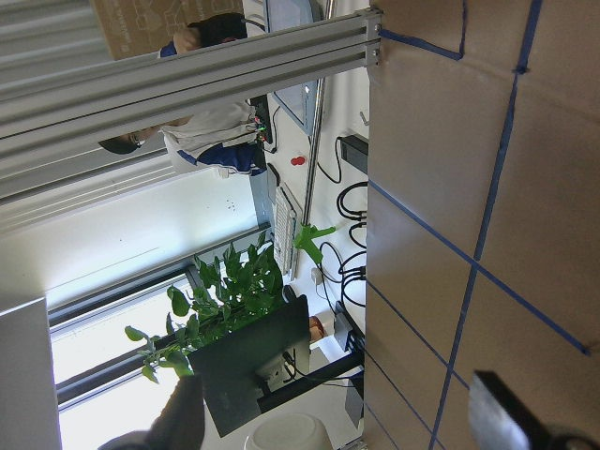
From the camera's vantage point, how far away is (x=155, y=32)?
8.639ft

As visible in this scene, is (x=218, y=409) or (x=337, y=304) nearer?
(x=218, y=409)

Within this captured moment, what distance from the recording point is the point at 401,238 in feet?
2.30

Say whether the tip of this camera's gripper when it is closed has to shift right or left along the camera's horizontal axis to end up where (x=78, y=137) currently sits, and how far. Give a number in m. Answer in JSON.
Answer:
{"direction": "left", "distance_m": 0.240}

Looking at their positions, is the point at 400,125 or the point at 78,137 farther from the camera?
the point at 400,125

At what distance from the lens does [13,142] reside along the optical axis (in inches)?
16.47

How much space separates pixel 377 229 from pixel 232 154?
3.573ft

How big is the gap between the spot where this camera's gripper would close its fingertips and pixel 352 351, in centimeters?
117.6

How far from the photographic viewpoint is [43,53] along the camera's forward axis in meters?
2.82

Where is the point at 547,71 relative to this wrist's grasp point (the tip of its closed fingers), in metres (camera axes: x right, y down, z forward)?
(0.205, -0.193, 0.223)

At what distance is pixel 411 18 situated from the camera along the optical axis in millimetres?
505

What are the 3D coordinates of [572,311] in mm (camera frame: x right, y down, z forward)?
(283, 91, 455)

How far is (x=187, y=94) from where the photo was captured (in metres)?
0.48

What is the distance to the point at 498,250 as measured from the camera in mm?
519

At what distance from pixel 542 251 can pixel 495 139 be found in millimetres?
129

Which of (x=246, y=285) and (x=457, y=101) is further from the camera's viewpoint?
(x=246, y=285)

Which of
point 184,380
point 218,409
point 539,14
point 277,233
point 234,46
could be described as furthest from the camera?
point 277,233

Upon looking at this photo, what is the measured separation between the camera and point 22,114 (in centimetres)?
41.3

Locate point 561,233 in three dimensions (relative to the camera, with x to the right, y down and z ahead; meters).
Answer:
(0.258, 0.009, 0.433)

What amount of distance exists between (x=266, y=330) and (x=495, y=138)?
764 mm

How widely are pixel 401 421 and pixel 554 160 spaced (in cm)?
77.2

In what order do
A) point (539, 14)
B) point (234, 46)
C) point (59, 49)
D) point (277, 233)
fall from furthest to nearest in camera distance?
point (59, 49), point (277, 233), point (234, 46), point (539, 14)

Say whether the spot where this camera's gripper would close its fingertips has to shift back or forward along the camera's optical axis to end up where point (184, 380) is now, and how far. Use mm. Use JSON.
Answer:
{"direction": "back", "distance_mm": 21}

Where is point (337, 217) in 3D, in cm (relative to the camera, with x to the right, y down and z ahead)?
(8.7, -2.0, 107.7)

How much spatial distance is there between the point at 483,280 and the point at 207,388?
30.26 inches

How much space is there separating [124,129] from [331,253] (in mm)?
795

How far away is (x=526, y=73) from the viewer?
40.3cm
